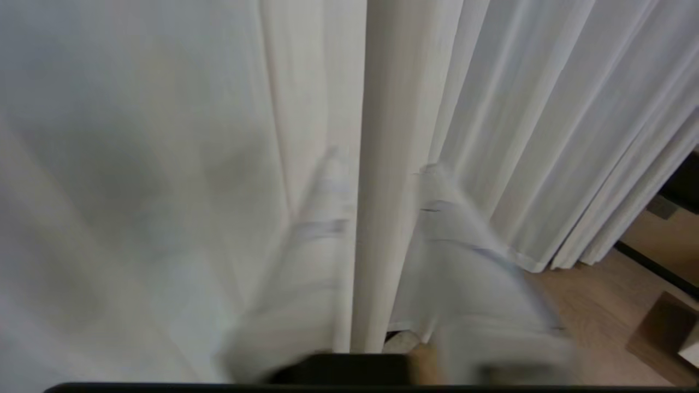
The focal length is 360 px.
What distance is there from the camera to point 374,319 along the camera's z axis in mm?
671

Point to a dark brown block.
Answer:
[661,328]
